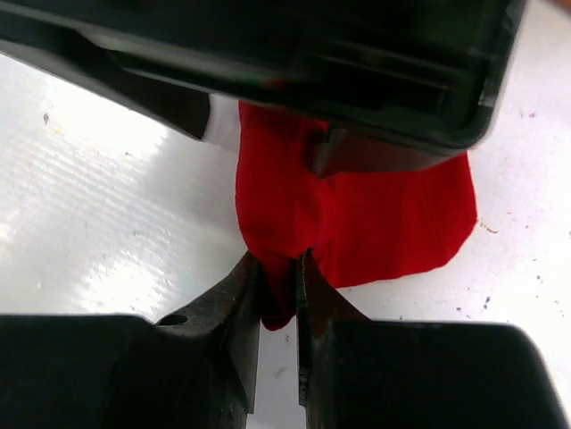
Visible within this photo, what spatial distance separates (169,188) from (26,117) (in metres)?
0.065

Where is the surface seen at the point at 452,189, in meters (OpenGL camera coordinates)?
(0.076, 0.011, -0.166)

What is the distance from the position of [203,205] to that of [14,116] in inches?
3.38

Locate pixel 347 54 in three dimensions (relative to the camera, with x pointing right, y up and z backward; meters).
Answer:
(0.006, 0.018, -0.041)

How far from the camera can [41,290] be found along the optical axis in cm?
14.4

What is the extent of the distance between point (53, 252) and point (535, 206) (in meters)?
0.233

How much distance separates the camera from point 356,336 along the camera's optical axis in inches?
1.28

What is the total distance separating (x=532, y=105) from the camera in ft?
0.612

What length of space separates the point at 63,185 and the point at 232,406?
12.3 centimetres

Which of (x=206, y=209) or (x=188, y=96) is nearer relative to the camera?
(x=188, y=96)

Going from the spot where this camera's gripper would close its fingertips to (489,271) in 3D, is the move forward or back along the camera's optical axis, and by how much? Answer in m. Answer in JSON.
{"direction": "forward", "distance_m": 0.028}

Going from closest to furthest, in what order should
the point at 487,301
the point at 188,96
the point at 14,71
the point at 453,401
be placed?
the point at 453,401 → the point at 188,96 → the point at 14,71 → the point at 487,301

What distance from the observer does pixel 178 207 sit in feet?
0.506

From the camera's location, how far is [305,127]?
0.438ft

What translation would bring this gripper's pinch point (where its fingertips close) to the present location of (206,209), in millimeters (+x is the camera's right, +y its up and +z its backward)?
(-33, 20, -7)

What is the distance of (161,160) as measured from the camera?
15.4cm

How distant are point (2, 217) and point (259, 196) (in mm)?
109

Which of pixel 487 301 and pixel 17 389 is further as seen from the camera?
pixel 487 301

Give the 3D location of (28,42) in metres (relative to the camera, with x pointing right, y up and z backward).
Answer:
(-0.049, 0.032, -0.064)

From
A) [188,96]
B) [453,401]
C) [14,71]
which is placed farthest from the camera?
[14,71]

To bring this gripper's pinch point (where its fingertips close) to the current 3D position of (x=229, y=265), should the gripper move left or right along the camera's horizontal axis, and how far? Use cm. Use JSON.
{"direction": "left", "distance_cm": 2.3}

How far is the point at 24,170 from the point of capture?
14.5 cm

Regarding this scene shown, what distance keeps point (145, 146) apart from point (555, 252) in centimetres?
21.2

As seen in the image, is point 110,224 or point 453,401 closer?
point 453,401

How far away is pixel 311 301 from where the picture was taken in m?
0.088

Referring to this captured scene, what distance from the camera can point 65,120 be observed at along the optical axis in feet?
0.486

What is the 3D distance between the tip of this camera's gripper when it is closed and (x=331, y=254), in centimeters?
2.3
